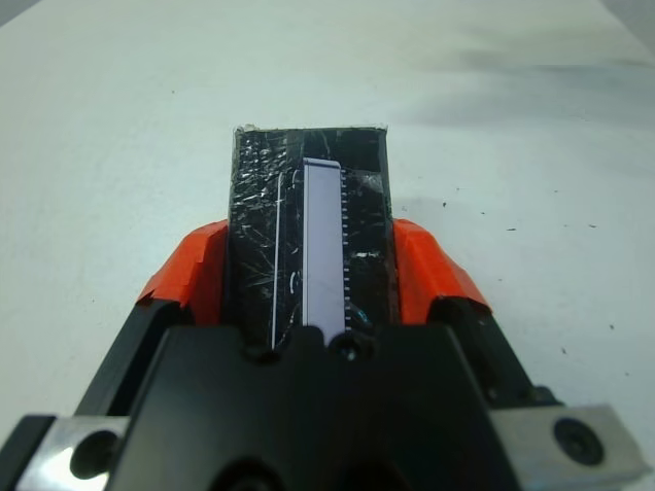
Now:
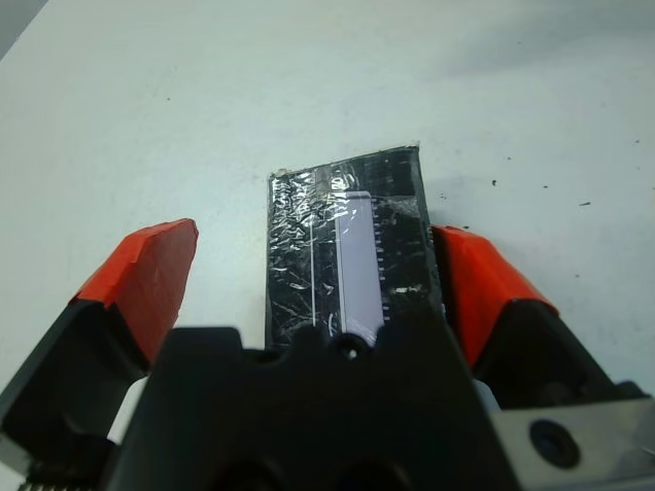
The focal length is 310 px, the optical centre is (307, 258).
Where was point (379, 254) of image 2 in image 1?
[344, 221]
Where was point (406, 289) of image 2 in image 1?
[365, 254]
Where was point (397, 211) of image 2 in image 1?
[363, 184]
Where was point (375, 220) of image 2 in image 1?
[343, 190]
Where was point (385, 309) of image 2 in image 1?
[346, 270]
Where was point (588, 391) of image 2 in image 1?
on the gripper
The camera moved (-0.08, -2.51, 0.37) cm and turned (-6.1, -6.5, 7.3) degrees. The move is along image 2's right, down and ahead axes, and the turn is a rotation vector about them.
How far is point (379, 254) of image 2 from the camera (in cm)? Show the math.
Same point in image 1: (344, 221)
Lens distortion: small
Corrected for the turn = (344, 221) rotated by (6.1, 6.5, -7.3) degrees = (374, 179)
Parallax in y = 179 - 254 = -75 px
Pixels from centre = 179 - 258 = -79 px
Depth = (focal length * move down - pixels from centre * move ahead) / parallax = (310 * (-2.51) - (-79) * 0.37) / (-75) = (-778.1 - (-29.23)) / (-75) = -748.87 / (-75) = 10.0 cm
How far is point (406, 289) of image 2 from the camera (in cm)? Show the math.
Same point in image 1: (365, 254)
Lens distortion: small
Corrected for the turn = (365, 254) rotated by (6.1, 6.5, -7.3) degrees = (400, 210)
Parallax in y = 210 - 289 = -79 px
Pixels from centre = 210 - 258 = -48 px
Depth = (focal length * move down - pixels from centre * move ahead) / parallax = (310 * (-2.51) - (-48) * 0.37) / (-79) = (-778.1 - (-17.76)) / (-79) = -760.34 / (-79) = 9.6 cm
